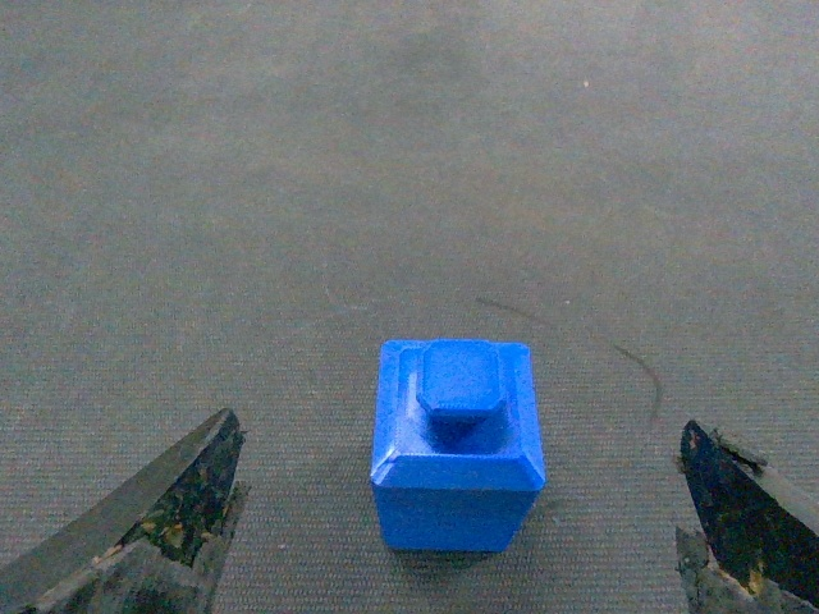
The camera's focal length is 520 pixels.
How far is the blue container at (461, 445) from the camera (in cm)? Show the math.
Real size ~ 4.3 cm
Endpoints: (374, 445), (540, 445)
Apparent size = 540 - 374 = 166 px
Distance from the camera = focal length * real size / apparent size = 520 * 4.3 / 166 = 13.5 cm
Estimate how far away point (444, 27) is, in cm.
50.3
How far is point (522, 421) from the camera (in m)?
0.137
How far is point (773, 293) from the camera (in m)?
0.274
